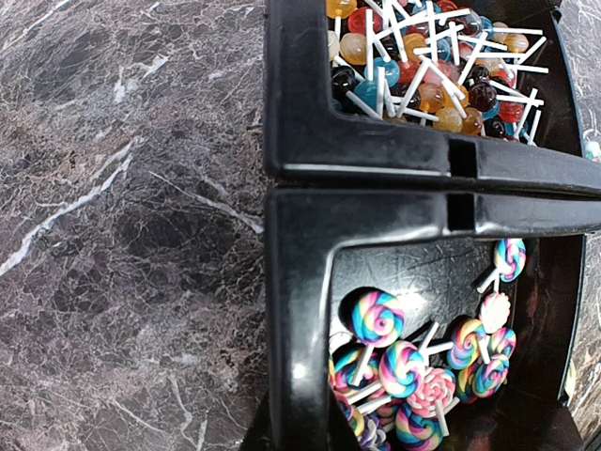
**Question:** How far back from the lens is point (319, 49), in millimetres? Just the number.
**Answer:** 49

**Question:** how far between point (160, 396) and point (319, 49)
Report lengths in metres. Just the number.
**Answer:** 0.189

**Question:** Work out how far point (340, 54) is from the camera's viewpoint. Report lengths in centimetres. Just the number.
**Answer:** 12.5

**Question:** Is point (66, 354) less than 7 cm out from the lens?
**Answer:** Nope

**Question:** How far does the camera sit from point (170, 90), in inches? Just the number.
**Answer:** 7.0

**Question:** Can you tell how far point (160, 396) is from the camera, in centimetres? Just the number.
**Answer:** 16.0

